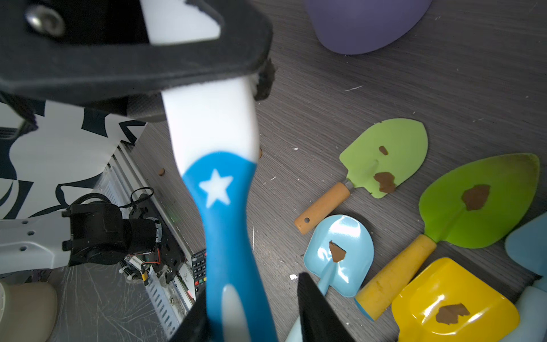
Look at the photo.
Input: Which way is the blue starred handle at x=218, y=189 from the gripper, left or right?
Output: left
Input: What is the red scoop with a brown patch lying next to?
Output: The scoop there is yellow, not red; it's next to a green trowel.
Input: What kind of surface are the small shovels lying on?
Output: A dark, wood-grain surface
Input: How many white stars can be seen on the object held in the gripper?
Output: One
